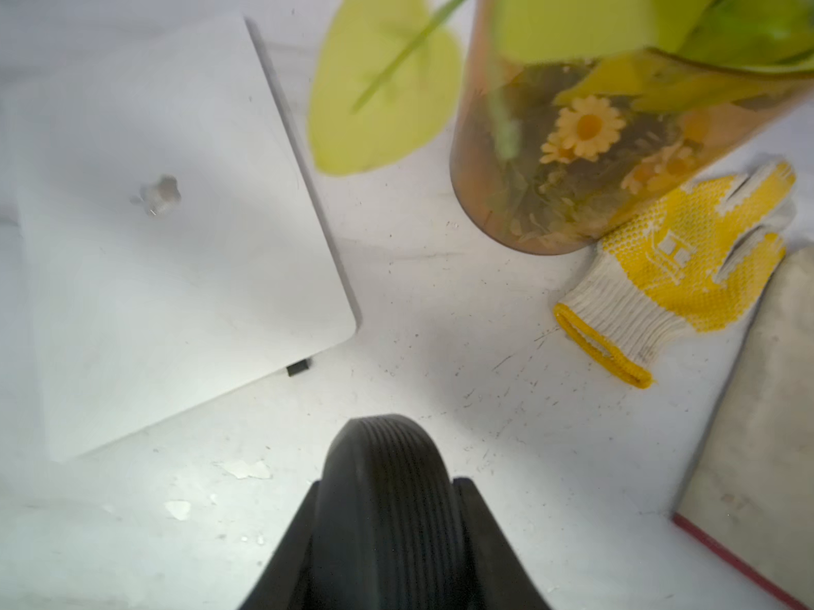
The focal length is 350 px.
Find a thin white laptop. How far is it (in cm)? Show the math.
Location: (184, 281)
Opposite edges: (29, 276), (302, 178)
Size in the image = √((302 − 29)² + (276 − 178)²) = 290 px
True size ≈ 21.5 cm
Distance from the camera = focal length × true size ÷ size in the image = 350 × 21.5 ÷ 290 = 25.9 cm
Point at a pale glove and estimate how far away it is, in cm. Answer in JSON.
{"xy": [682, 268], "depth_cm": 25.9}
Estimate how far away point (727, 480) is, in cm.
22.1
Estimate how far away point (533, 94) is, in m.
0.158
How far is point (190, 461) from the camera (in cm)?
23.3
